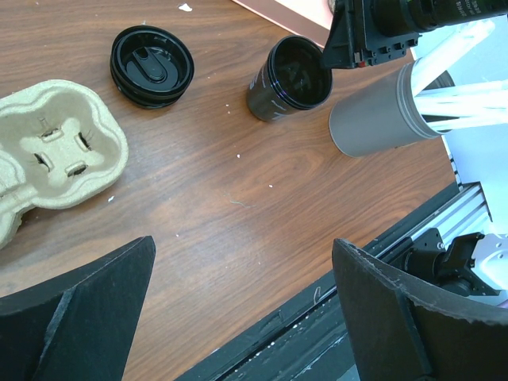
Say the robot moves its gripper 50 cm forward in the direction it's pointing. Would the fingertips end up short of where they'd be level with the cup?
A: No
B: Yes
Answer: A
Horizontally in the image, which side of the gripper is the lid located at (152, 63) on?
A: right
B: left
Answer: B
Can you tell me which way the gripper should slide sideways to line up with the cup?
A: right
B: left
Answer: A
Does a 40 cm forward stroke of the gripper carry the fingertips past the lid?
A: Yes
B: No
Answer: A
